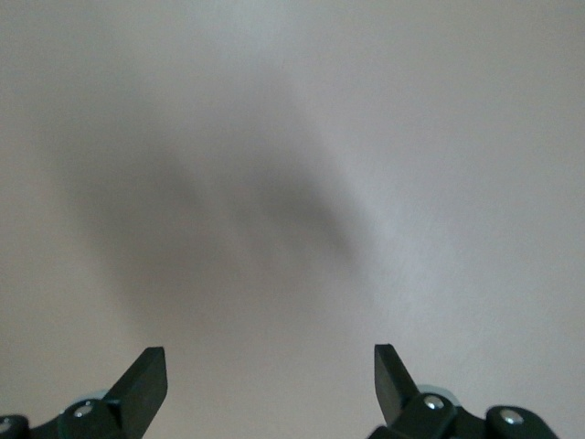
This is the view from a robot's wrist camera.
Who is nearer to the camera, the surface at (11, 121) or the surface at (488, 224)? The surface at (488, 224) sits closer.
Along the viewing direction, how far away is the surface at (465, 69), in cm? That's 33.9 centimetres.
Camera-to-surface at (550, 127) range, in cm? I'd estimate 32.8 centimetres.
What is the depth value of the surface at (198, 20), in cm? I'd say 37.9 centimetres.
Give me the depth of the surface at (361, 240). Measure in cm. Approximately 35.5 centimetres.
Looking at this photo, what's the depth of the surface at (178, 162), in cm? Somewhere near 38.3 centimetres.
